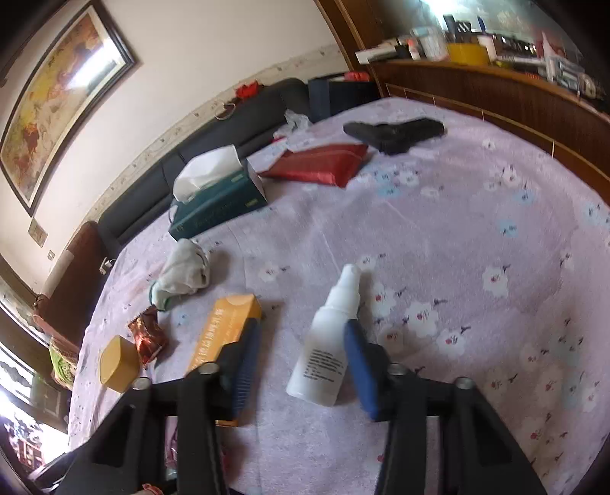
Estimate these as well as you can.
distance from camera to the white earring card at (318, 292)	not in the image
less depth (the spot at (273, 405) vs the spot at (360, 285))	the spot at (273, 405)
3D distance between the spot at (272, 463) and the spot at (148, 338)	7.3 inches
